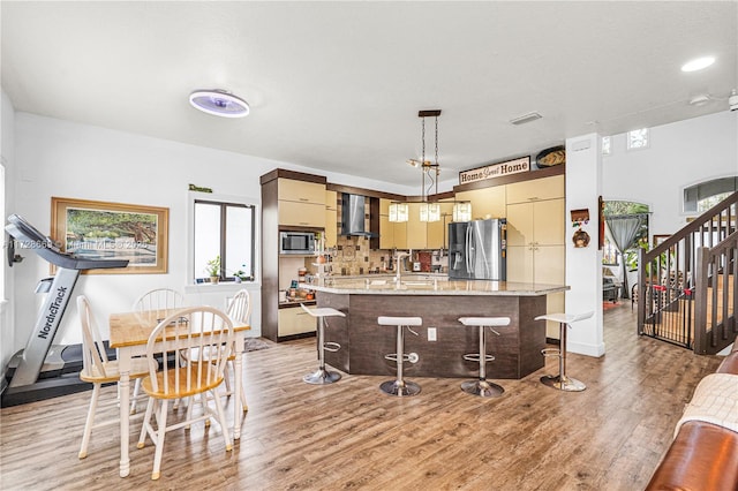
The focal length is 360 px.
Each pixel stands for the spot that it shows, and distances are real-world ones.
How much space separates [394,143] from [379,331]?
2.50 meters

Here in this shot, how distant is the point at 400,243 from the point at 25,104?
18.0 feet

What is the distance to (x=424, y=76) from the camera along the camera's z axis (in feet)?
9.62

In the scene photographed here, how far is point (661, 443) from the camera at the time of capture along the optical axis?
2336 millimetres

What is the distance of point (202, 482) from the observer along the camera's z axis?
196 cm

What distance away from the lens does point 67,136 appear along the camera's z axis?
3.99 meters

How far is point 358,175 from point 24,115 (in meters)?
4.52

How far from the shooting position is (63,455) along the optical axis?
2.23 meters

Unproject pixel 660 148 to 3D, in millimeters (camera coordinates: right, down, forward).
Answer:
(7662, -2564, 9367)

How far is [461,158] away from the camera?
5.46 meters

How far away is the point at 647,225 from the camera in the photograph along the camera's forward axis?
9.77 metres

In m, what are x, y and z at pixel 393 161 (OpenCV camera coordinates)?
(0.40, -1.33, 5.68)

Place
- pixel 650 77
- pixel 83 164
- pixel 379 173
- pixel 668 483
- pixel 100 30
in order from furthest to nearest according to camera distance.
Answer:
1. pixel 379 173
2. pixel 83 164
3. pixel 650 77
4. pixel 100 30
5. pixel 668 483

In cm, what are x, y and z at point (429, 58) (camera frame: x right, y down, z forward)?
(45, -140, 265)

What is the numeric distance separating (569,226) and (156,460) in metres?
4.84

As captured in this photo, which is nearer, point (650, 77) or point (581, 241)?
point (650, 77)

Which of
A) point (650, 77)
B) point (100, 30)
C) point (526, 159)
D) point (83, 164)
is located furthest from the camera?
point (526, 159)

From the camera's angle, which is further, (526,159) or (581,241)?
(526,159)

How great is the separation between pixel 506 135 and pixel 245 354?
428 centimetres

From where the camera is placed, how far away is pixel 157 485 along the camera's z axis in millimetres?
1930

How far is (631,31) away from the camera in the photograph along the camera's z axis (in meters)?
2.33

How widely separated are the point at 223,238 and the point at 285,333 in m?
1.68

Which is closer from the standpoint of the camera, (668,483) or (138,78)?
(668,483)
